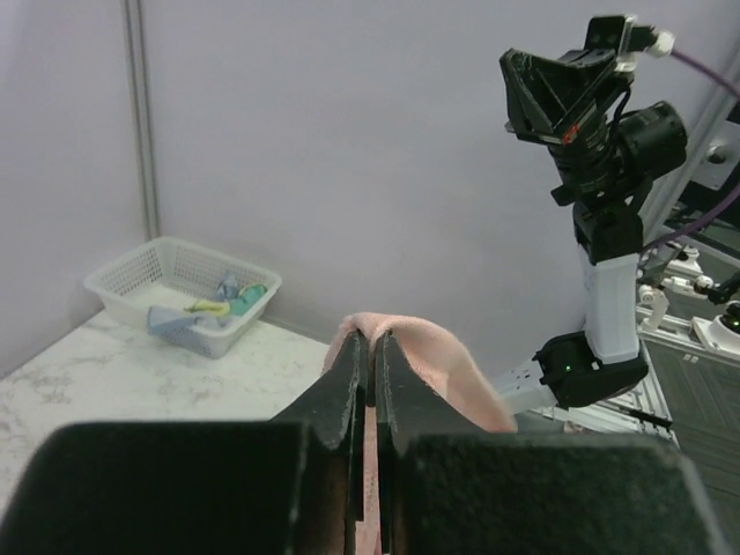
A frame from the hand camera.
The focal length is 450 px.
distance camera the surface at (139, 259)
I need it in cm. 106.9 centimeters.
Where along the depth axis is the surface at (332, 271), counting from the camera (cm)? 104.1 centimeters.
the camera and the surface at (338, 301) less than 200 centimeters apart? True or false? True.
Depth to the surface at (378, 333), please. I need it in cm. 13.7 centimeters.
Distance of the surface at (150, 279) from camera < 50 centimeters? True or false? False.
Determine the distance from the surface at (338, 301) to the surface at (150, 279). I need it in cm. 47.0 centimeters.
